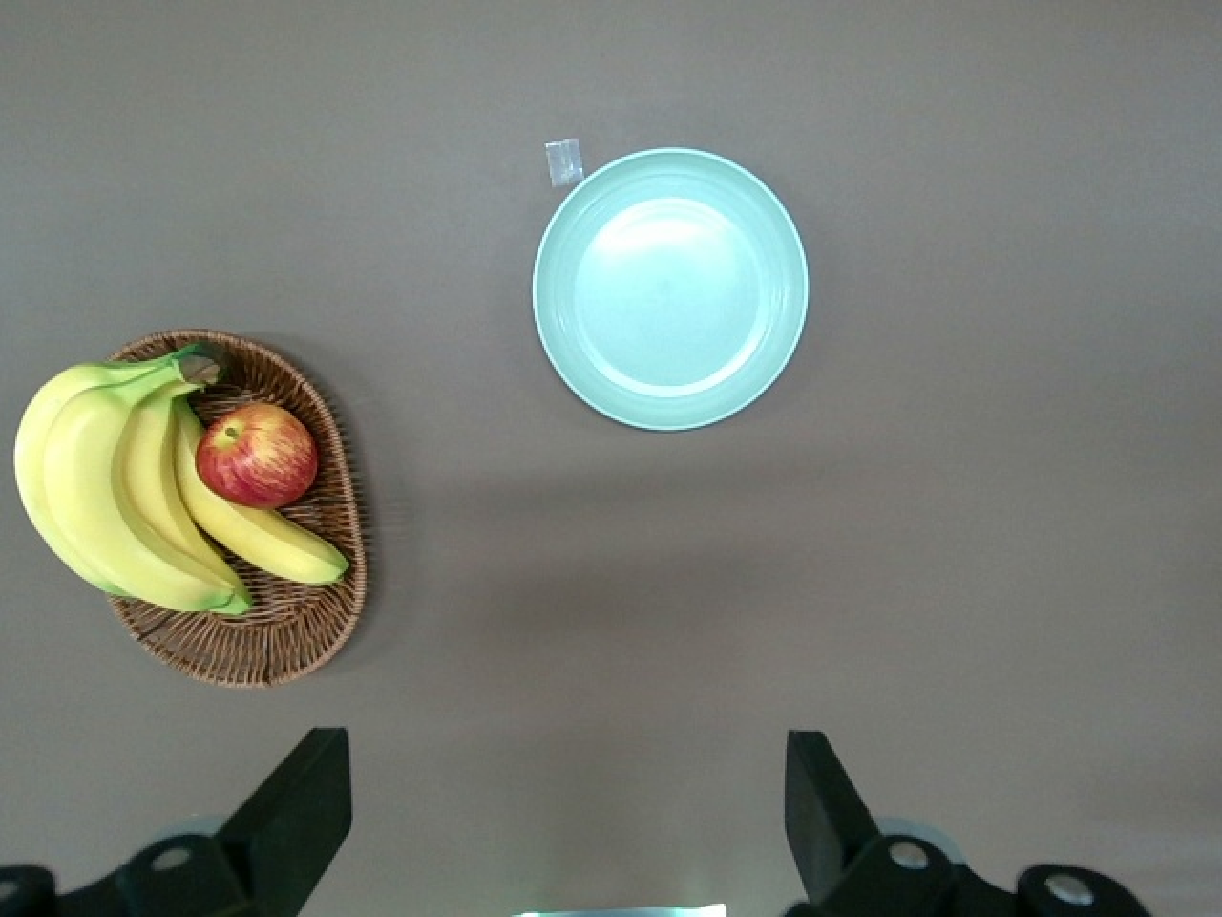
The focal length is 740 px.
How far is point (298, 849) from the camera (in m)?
0.126
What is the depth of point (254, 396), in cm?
55.3
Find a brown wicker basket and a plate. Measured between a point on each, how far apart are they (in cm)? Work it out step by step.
Brown wicker basket: pixel (298, 625), depth ≈ 59.1 cm
Plate: pixel (673, 281), depth ≈ 54.6 cm
Offset in the image plane ≈ 39.7 cm
Depth offset = 59.1 − 54.6 = 4.5 cm
Straight-line distance = √(offset in the image plane² + depth offset²) = √(39.7² + 4.5²) = 40.0 cm
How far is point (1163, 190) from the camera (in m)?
0.542
